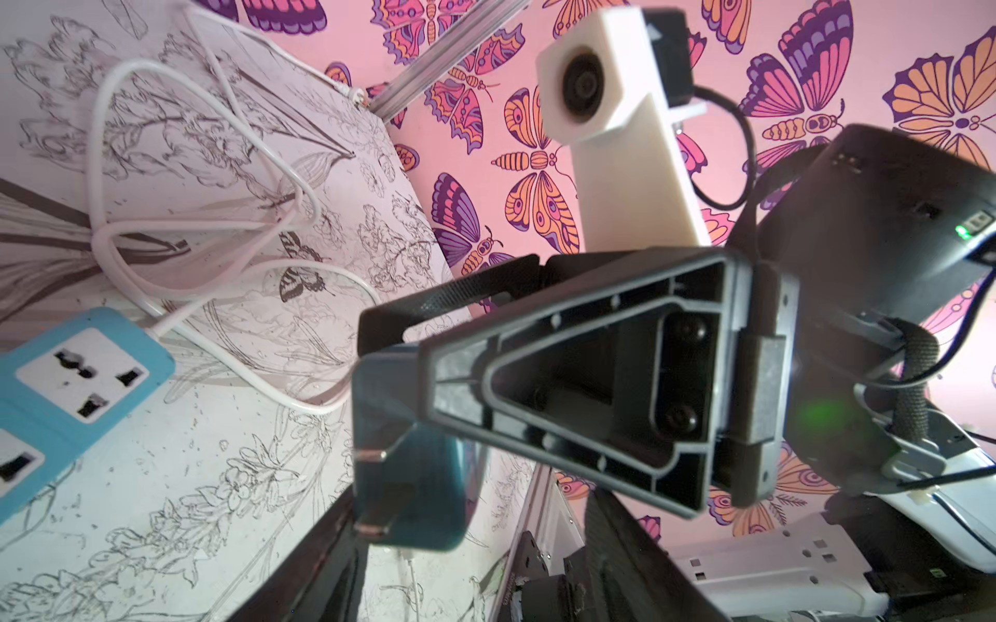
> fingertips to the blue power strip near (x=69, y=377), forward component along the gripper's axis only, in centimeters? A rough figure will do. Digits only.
7
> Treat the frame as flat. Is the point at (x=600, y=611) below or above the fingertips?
Below
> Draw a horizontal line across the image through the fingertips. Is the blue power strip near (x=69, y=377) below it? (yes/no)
No
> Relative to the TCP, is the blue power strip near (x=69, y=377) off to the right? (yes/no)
No
